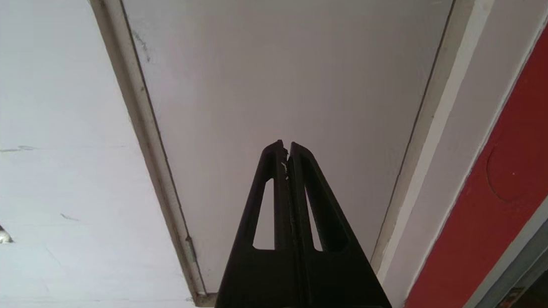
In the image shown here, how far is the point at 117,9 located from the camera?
1.616 ft

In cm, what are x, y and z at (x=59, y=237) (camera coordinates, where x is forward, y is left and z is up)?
(76.1, 53.3, -20.7)

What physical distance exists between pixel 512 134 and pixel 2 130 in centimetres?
89.7

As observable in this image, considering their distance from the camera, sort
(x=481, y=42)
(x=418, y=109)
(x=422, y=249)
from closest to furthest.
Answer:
(x=481, y=42), (x=418, y=109), (x=422, y=249)

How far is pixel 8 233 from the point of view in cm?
74.9

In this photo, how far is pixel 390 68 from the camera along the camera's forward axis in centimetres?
54.1

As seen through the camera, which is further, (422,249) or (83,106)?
(422,249)

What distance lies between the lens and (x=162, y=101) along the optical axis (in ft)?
1.94

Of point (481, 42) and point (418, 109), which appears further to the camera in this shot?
point (418, 109)

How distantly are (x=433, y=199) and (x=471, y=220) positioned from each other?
8.0cm

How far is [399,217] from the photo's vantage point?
72.6cm

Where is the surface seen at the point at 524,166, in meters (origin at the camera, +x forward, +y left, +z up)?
(0.511, -0.383, -0.019)

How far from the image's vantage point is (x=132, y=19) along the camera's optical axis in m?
0.50

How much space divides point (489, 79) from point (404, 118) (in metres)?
0.14

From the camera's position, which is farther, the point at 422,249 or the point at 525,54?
the point at 422,249

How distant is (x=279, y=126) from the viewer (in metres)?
0.61

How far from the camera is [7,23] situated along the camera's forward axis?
1.590 feet

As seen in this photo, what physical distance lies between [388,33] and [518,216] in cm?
36.7

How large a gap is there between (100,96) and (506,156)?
69.2 centimetres

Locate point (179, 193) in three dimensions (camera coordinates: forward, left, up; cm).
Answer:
(72.2, 21.6, -8.9)

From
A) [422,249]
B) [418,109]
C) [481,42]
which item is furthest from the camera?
[422,249]

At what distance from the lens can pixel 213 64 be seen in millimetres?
543

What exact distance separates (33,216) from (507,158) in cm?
97.0
